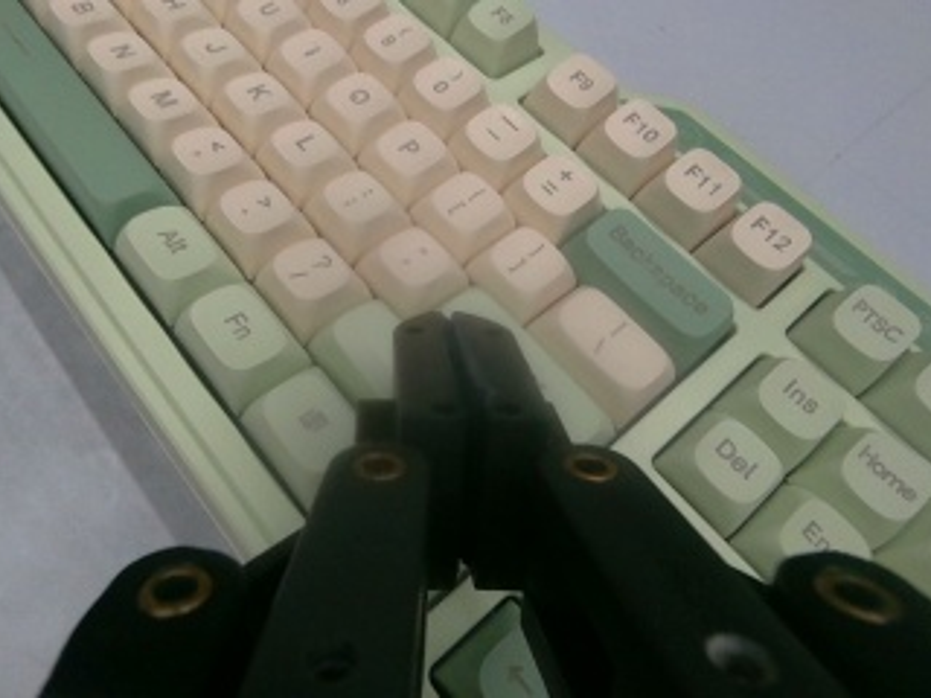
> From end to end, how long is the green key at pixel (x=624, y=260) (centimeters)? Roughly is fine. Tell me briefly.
About 3 centimeters.
